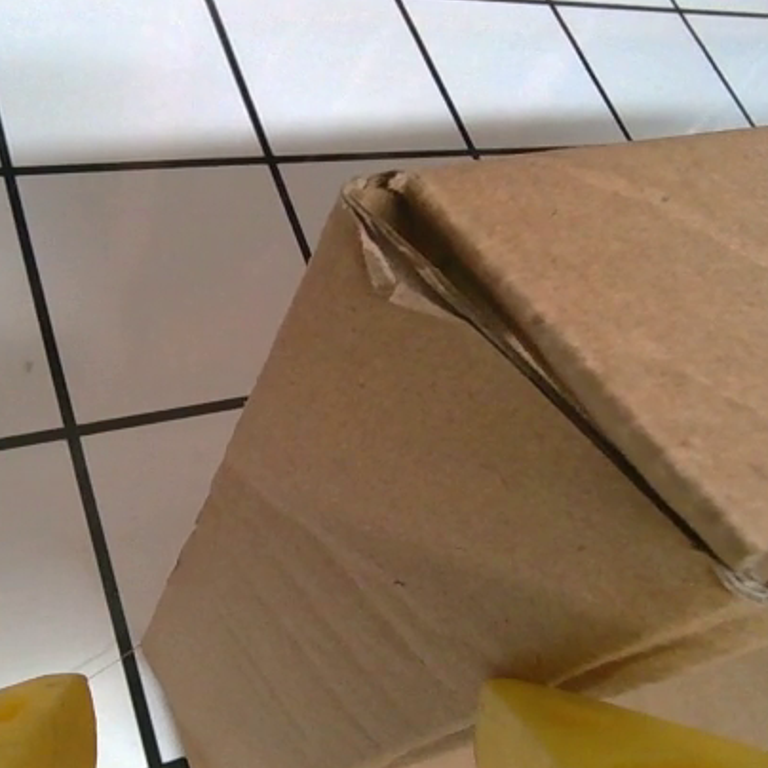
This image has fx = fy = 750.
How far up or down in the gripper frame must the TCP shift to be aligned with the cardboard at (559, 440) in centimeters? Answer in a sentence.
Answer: Offset is 4.1cm up.
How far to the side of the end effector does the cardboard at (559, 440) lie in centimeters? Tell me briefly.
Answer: Around 2.5cm right.
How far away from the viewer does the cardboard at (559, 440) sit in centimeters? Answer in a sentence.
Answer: That's 7.1cm.
